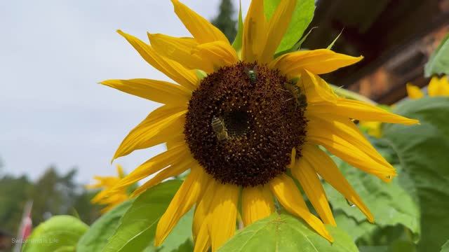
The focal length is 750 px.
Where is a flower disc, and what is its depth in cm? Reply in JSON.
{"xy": [245, 124], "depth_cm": 56.5}
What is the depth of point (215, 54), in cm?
52.5
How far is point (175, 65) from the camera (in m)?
0.546
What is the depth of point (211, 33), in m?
0.515
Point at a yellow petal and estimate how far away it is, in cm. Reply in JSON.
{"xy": [344, 106], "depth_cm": 51.1}
